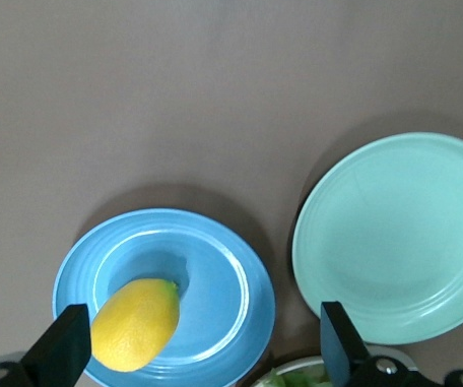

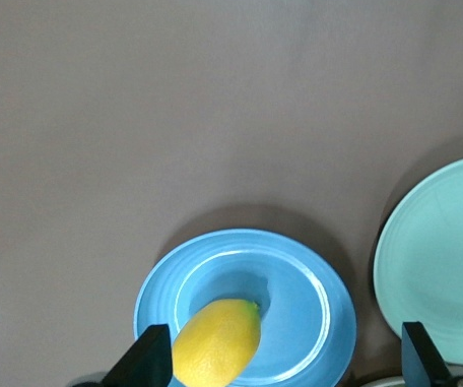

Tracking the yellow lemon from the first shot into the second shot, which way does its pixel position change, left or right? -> Right
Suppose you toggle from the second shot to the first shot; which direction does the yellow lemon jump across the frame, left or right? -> Left
